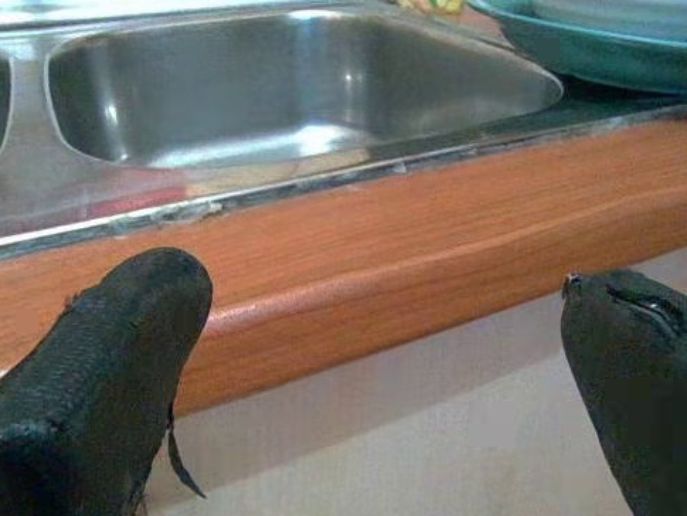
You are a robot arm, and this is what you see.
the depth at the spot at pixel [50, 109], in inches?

Around 13.0 in.

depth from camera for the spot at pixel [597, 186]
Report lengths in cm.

Roughly 24.5 cm.

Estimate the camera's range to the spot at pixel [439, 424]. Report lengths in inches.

I'd say 11.3 in.

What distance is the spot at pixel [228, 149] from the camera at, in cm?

Depth: 63.3 cm.

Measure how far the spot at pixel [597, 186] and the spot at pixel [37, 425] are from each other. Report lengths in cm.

Roughly 23.9 cm in a straight line.

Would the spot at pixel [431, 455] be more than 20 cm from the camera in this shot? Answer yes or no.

Yes

